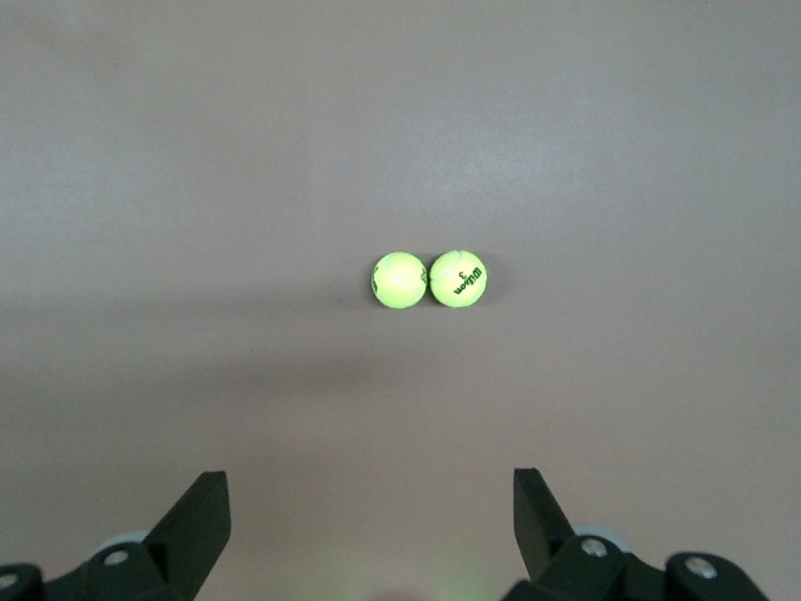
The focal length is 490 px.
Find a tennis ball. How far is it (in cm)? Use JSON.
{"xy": [398, 274], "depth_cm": 56.2}
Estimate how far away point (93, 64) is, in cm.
58.4
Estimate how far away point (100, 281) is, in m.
0.629
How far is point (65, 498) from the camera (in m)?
0.683
